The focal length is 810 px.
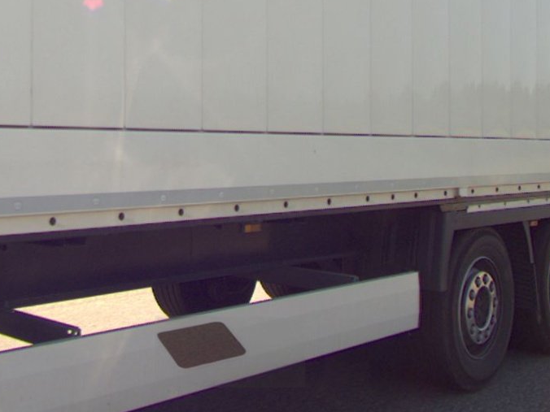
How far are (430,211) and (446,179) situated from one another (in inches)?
13.8

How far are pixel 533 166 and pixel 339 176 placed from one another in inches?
88.7

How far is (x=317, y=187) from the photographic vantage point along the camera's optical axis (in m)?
3.57

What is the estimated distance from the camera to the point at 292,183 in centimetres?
342

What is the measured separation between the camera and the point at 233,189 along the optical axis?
305 cm

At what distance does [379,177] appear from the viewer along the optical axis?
403 cm

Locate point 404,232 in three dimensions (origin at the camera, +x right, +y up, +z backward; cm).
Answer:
(73, -14, -503)

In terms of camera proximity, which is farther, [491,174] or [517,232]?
[517,232]

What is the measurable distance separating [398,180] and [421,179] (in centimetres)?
24

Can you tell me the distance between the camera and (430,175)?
445cm

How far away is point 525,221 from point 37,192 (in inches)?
164

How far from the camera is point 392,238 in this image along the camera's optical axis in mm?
5308

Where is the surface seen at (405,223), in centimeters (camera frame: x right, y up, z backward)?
(73, -9, -502)

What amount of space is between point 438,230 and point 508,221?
120cm

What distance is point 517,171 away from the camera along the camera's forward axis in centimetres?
536

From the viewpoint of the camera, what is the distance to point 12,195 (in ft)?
7.46

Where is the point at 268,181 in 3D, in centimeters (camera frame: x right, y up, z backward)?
(-3, 9, -328)

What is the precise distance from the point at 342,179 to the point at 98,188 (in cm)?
142

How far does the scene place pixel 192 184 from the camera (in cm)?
290
